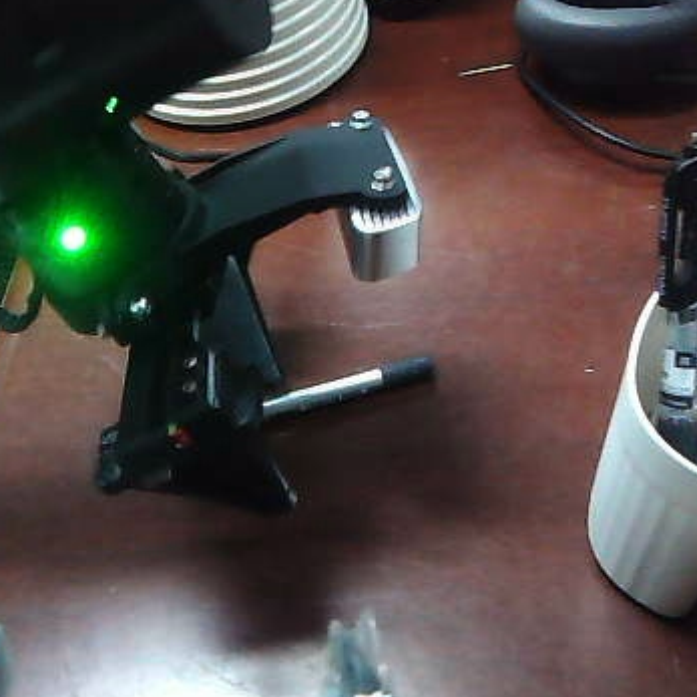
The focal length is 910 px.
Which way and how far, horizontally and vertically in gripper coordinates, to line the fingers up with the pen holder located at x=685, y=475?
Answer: right by 5.0 inches / down by 3.6 inches
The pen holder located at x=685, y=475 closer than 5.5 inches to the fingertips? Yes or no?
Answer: no
